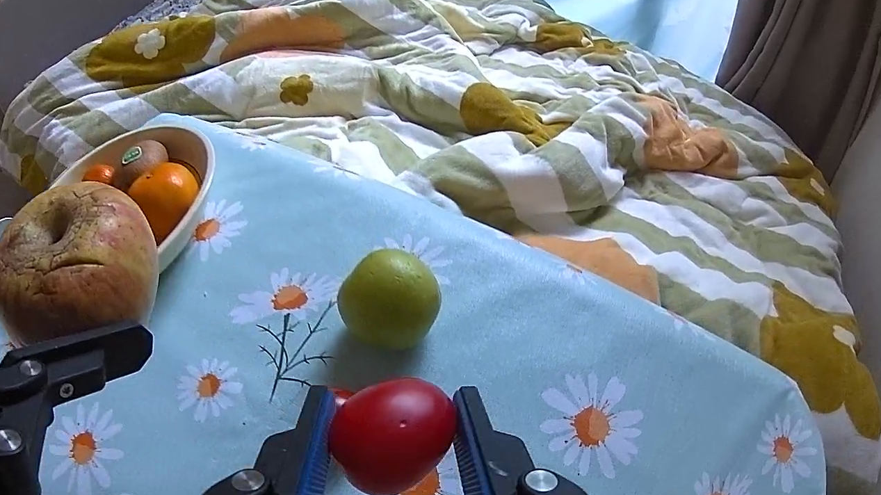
which is deeper the bowl at (186,145) or the orange fruit at (166,189)
Reply in plain English.
The bowl lies farther out.
Determine the physical width of the red tomato at (394,427). (in cm) Reply in plain English.
I'd put it at 3 cm.
Given the wrinkled apple at (74,265) and the kiwi at (139,158), return the one closer to the camera. Reply in plain English.
The wrinkled apple is in front.
